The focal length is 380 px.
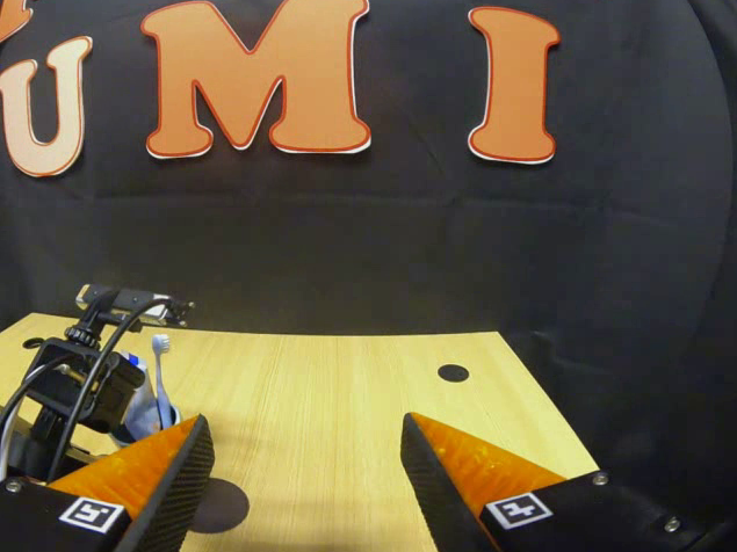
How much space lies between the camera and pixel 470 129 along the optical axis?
0.533m

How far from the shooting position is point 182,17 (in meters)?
0.394

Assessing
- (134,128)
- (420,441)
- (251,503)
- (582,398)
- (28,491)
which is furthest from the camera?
(582,398)

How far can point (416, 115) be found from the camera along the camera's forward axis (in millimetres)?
519

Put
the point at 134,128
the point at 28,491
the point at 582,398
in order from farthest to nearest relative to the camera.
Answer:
the point at 582,398
the point at 134,128
the point at 28,491

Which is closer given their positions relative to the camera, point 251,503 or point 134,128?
point 251,503

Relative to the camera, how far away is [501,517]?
0.067 metres

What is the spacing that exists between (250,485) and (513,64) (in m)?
0.742

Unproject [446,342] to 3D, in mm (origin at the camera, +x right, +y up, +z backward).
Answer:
(156, -143, -727)

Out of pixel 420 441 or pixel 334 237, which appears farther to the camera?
pixel 334 237

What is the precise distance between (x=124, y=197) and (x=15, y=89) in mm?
381

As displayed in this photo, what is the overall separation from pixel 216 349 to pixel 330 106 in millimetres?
506

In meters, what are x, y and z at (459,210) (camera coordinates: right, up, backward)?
(0.151, 0.121, -0.607)

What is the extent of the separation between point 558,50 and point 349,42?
0.334 meters

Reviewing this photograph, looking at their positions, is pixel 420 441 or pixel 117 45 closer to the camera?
pixel 420 441

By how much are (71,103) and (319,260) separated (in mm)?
558

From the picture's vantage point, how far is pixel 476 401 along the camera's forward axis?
0.563m

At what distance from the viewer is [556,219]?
0.615 meters

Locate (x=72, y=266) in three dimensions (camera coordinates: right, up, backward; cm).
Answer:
(-60.0, 3.1, -61.3)

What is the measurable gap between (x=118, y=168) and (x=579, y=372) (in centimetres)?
102.2

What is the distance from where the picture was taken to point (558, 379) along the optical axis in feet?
2.450

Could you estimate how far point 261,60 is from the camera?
45.1 centimetres

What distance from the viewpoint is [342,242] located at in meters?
0.630
